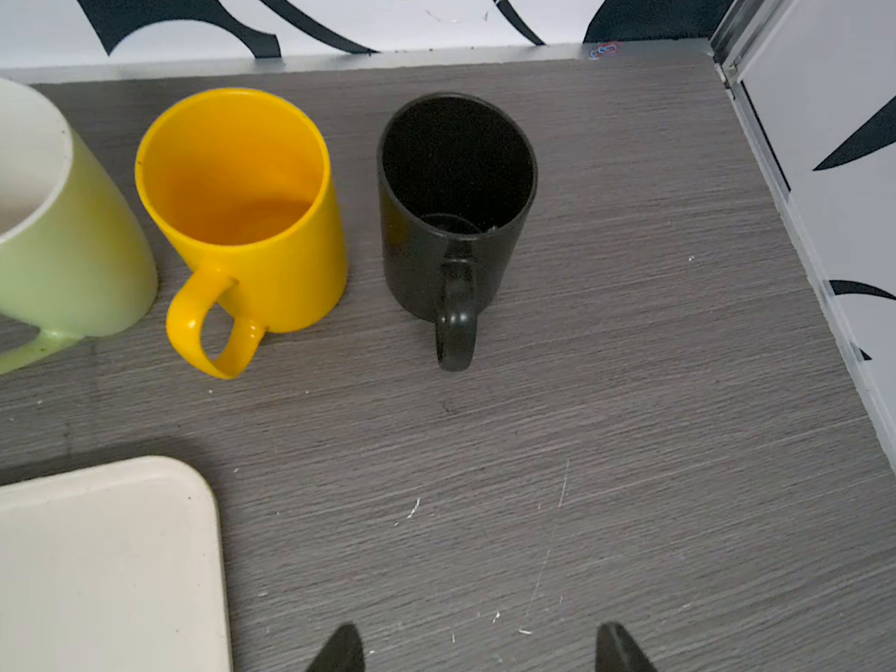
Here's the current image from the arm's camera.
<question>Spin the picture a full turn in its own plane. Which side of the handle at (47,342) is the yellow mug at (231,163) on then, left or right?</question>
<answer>right</answer>
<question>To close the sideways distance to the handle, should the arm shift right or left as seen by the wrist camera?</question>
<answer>left</answer>
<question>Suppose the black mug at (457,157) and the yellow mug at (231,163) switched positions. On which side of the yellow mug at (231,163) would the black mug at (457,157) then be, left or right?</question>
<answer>left</answer>
